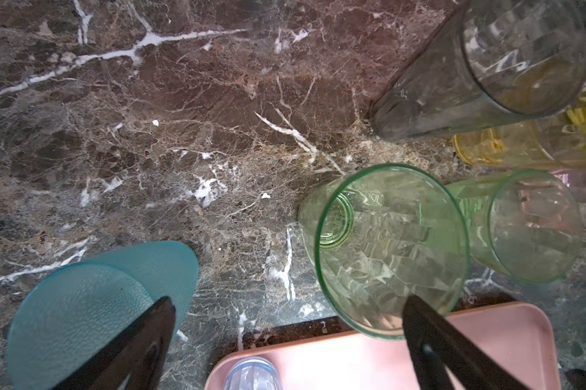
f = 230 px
Question: The tray at (x=347, y=360) right of the gripper?
Answer: yes

Question: How far is the tray at (x=347, y=360) beyond where the jaws currently end, along the gripper axis? Answer in cm.
Answer: 7.7

Question: To center the gripper's aim on the tray at (x=347, y=360), which vertical direction in the camera picture?
Answer: down

